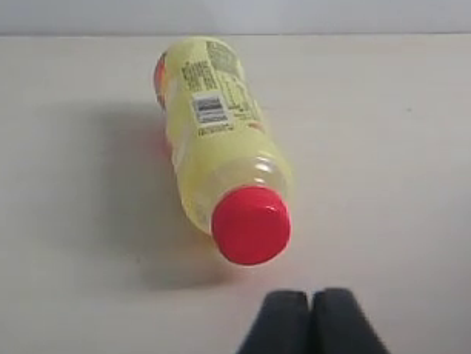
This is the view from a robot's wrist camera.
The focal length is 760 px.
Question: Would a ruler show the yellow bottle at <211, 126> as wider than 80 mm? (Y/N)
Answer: N

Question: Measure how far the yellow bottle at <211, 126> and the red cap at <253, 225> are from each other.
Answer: 74 mm

